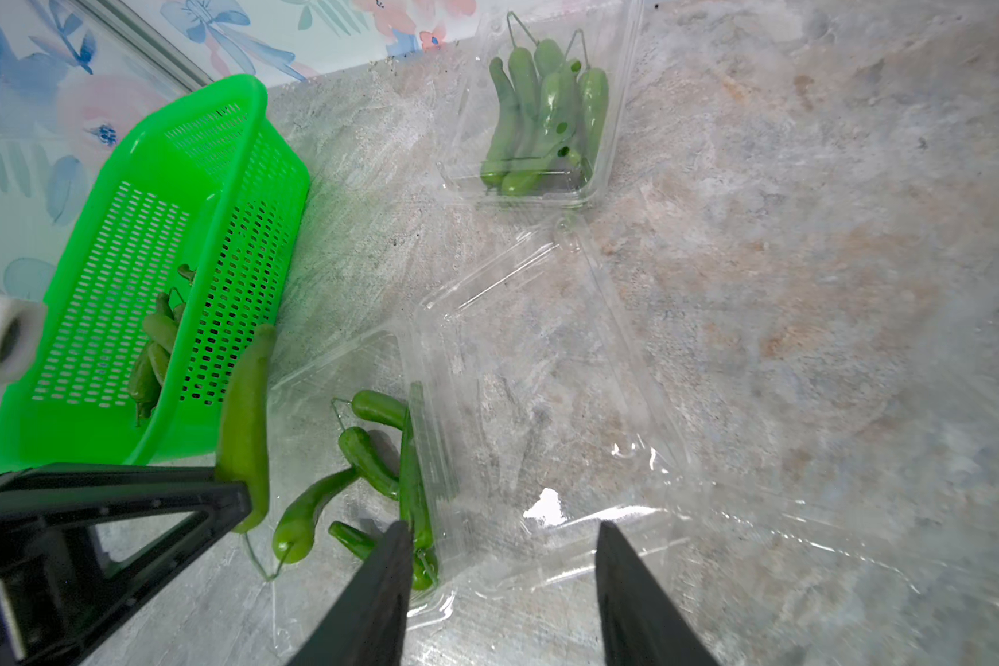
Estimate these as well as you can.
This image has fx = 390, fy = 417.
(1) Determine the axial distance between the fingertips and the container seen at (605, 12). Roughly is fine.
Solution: 14 in.
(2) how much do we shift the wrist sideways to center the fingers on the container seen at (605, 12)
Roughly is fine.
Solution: Roughly 3 in right for the container seen at (605, 12).
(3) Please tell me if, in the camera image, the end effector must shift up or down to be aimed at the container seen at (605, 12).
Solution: Camera frame says up.
